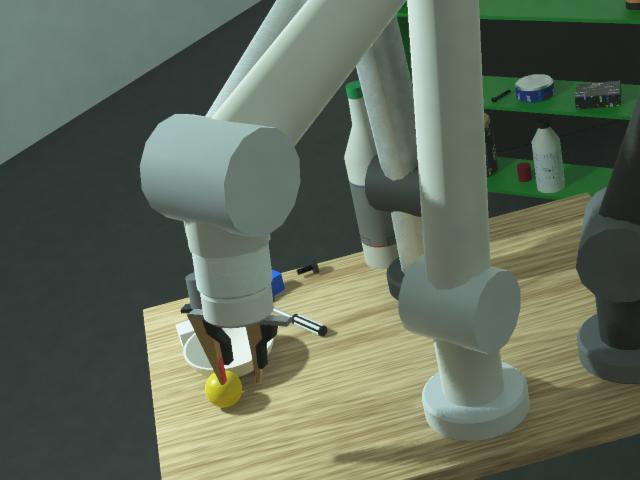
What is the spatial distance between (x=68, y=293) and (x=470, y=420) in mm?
2413

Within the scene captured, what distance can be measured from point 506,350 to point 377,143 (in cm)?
34.2

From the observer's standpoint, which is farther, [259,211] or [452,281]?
[452,281]

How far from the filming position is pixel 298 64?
120.1cm

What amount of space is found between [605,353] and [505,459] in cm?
20.1

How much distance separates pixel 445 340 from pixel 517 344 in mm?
233

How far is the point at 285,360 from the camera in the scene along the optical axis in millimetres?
1806

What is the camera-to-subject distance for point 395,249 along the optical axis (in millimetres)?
1962

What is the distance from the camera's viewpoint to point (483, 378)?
155.1cm

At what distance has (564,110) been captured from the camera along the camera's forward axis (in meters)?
2.677

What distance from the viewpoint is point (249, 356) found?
5.990 feet

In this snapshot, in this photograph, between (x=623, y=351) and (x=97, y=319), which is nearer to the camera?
(x=623, y=351)

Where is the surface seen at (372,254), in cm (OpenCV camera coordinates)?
(8.3, 2.3, 197.2)

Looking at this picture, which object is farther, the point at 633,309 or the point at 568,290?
the point at 568,290

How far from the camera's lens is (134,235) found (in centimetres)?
402.2

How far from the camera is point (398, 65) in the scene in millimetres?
1697

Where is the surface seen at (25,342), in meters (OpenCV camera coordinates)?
(-0.840, 0.293, 3.562)

